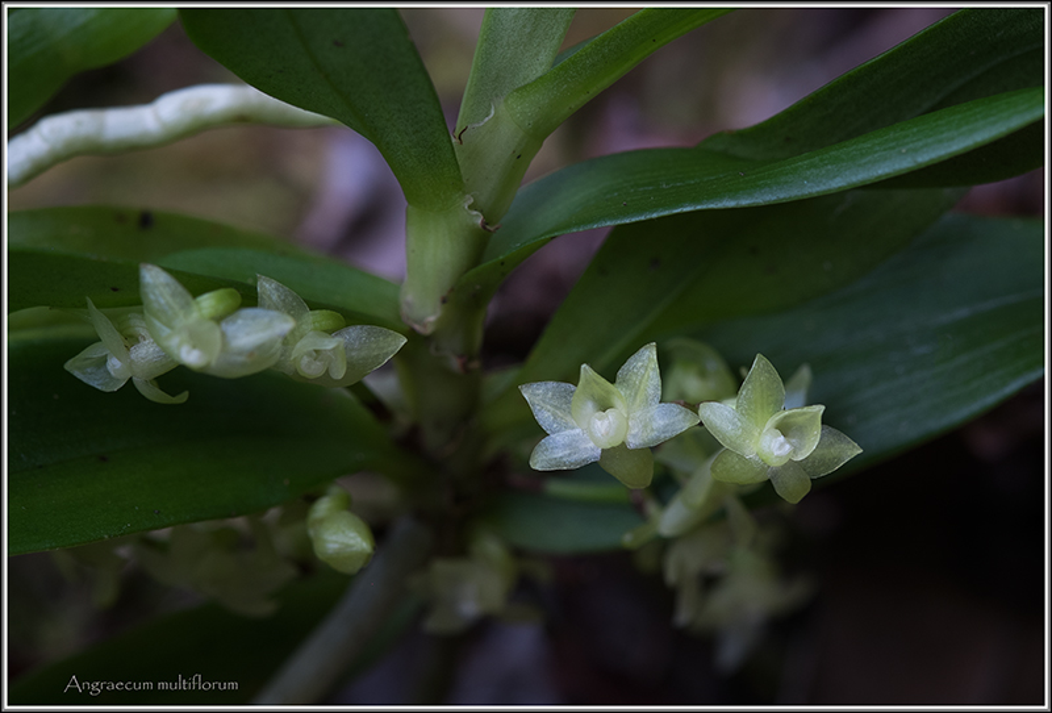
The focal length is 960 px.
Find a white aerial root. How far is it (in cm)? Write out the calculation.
Position in the image: (145, 126)
Edge pixels: (8, 150), (332, 119)
Span in pixels = sqrt((332 - 8)**2 + (150 - 119)**2) = 325 px
True span ~ 3.6 cm
Distance = focal length * true span / span in pixels = 960 * 3.6 / 325 = 10.6 cm
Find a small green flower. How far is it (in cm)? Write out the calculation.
Position in the image: (606, 420)
Edge pixels: (542, 428), (691, 411)
Span in pixels = sqrt((691 - 542)**2 + (428 - 411)**2) = 150 px
True span ~ 1.3 cm
Distance = focal length * true span / span in pixels = 960 * 1.3 / 150 = 8.3 cm
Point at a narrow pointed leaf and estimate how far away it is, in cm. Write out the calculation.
Position in the image: (821, 138)
Edge pixels: (462, 280), (1042, 75)
Span in pixels = sqrt((1042 - 462)**2 + (280 - 75)**2) = 615 px
True span ~ 5.8 cm
Distance = focal length * true span / span in pixels = 960 * 5.8 / 615 = 9.1 cm
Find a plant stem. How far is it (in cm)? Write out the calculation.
Position in the image: (351, 620)
Edge pixels: (282, 704), (425, 528)
Span in pixels = sqrt((425 - 282)**2 + (704 - 528)**2) = 227 px
True span ~ 2.7 cm
Distance = focal length * true span / span in pixels = 960 * 2.7 / 227 = 11.4 cm
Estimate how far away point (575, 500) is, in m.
0.12
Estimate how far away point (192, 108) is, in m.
0.11
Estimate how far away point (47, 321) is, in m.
0.10
